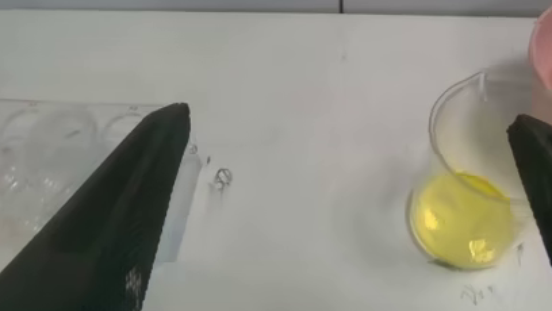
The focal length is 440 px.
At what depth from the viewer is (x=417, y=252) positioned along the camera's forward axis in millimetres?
293

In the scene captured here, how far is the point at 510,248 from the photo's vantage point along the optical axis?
0.28 m

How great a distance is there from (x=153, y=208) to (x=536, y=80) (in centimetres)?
27.5

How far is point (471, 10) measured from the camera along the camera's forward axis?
40.5cm

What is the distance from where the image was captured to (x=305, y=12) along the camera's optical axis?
1.442 ft

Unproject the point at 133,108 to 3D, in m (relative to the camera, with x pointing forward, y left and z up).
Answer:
(0.388, 0.122, 0.040)

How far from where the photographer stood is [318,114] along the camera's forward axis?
368mm

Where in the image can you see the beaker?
[470,192]

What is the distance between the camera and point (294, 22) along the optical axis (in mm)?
432

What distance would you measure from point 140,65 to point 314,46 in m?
0.17

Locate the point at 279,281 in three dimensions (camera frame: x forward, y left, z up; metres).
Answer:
(0.296, -0.003, -0.084)

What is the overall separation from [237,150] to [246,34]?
136mm

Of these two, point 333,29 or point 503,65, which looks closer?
point 503,65

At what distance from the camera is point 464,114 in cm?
34.8

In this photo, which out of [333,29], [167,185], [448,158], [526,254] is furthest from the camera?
[333,29]

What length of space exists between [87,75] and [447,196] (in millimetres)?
342

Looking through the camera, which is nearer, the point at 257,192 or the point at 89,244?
the point at 89,244

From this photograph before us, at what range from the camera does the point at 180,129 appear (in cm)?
11.5
